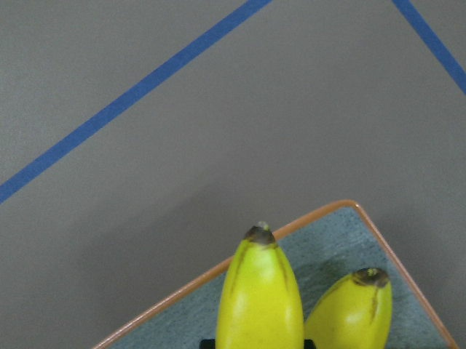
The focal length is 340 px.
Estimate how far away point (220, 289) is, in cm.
17.7
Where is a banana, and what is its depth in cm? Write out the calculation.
Pixel: (352, 315)
Edge pixels: (314, 308), (391, 308)
Size in the image = 391 - 314 = 77 px
Real size ≈ 3.5 cm
Distance = focal length * real size / size in the image = 340 * 3.5 / 77 = 15.5 cm
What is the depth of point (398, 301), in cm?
17.7
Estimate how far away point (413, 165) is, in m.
0.236
